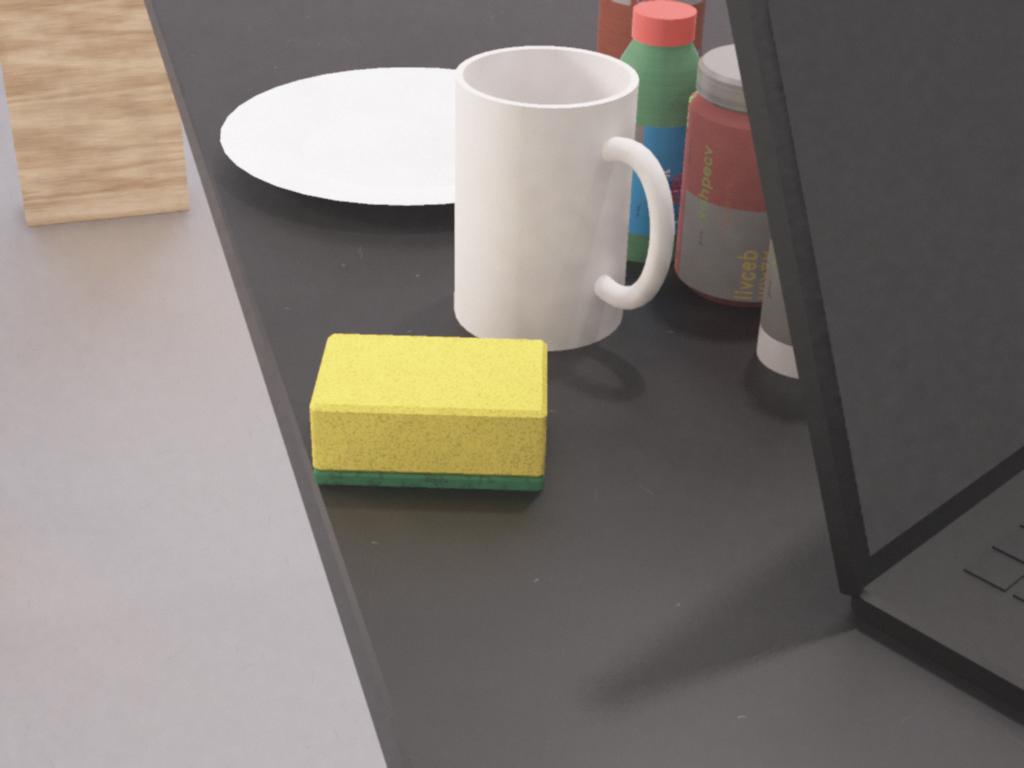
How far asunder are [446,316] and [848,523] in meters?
0.25

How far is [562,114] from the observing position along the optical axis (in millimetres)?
601

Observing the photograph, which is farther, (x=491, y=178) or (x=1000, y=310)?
(x=491, y=178)

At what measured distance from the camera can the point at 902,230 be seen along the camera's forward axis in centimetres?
50.3

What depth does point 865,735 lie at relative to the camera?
0.46 metres

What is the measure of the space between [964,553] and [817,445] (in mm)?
75

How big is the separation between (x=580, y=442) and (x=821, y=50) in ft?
0.64

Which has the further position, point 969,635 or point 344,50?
point 344,50

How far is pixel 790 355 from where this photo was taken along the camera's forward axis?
63.8 centimetres

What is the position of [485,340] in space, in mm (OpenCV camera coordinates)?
(-11, -17, 592)

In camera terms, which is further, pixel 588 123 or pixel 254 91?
pixel 254 91

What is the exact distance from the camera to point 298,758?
1.73 meters

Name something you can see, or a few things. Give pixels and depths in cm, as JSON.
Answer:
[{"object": "plate", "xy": [353, 136], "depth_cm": 86.4}, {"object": "sponge", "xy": [430, 413], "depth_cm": 54.7}]

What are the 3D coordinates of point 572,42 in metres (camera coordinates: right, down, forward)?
(0.043, -0.240, 1.036)

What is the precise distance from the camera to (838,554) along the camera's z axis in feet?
1.63

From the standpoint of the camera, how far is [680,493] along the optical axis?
1.855 ft

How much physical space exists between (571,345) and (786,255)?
0.20 metres

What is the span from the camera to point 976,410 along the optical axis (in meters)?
0.54
